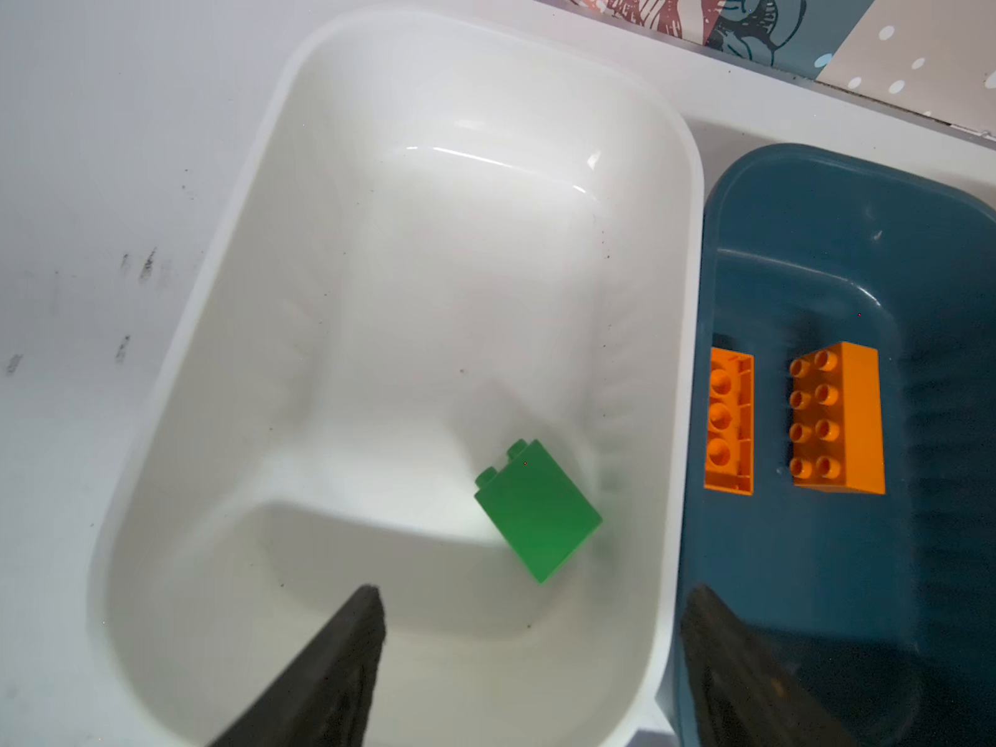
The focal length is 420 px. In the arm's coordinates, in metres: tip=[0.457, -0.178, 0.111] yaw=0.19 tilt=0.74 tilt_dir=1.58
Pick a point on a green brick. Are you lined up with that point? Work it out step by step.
Green brick: pixel (542, 515)
Going straight down, the gripper lands at: (490, 548)
Offset right in the picture ≈ 0.017 m
Offset up in the picture ≈ 0.015 m
Picture right, in the arm's axes = (cos(yaw), sin(yaw)) = (cos(0.19), sin(0.19)) = (0.982, 0.189)
Picture up, in the arm's axes = (-sin(yaw), cos(yaw)) = (-0.189, 0.982)
Move = offset right × picture right + offset up × picture up = 0.017 × (0.982, 0.189) + 0.015 × (-0.189, 0.982) = (0.014, 0.018) m
Goal = tip + move = (0.457, -0.178) + (0.014, 0.018) = (0.471, -0.160) m
Distance to move = √(0.014² + 0.018²) = 0.023 m
Lined up (within 0.02 m)? 0.023 ≥ 0.02, so no
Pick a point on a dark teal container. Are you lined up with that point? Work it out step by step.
Dark teal container: pixel (928, 602)
Going straight down, the gripper lands at: (490, 548)
Offset right in the picture ≈ 0.208 m
Offset up in the picture ≈ -0.026 m
Picture right, in the arm's axes = (cos(yaw), sin(yaw)) = (cos(0.19), sin(0.19)) = (0.982, 0.189)
Picture up, in the arm's axes = (-sin(yaw), cos(yaw)) = (-0.189, 0.982)
Move = offset right × picture right + offset up × picture up = 0.208 × (0.982, 0.189) + (-0.026) × (-0.189, 0.982) = (0.209, 0.014) m
Goal = tip + move = (0.457, -0.178) + (0.209, 0.014) = (0.666, -0.164) m
Distance to move = √(0.209² + 0.014²) = 0.209 m
Lined up (within 0.02 m)? 0.209 ≥ 0.02, so no
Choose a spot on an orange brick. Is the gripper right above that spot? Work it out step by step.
Orange brick: pixel (837, 462)
Going straight down, the gripper lands at: (490, 548)
Offset right in the picture ≈ 0.152 m
Offset up in the picture ≈ 0.034 m
Picture right, in the arm's axes = (cos(yaw), sin(yaw)) = (cos(0.19), sin(0.19)) = (0.982, 0.189)
Picture up, in the arm's axes = (-sin(yaw), cos(yaw)) = (-0.189, 0.982)
Move = offset right × picture right + offset up × picture up = 0.152 × (0.982, 0.189) + 0.034 × (-0.189, 0.982) = (0.143, 0.062) m
Goal = tip + move = (0.457, -0.178) + (0.143, 0.062) = (0.600, -0.116) m
Distance to move = √(0.143² + 0.062²) = 0.156 m
Lined up (within 0.02 m)? 0.156 ≥ 0.02, so no
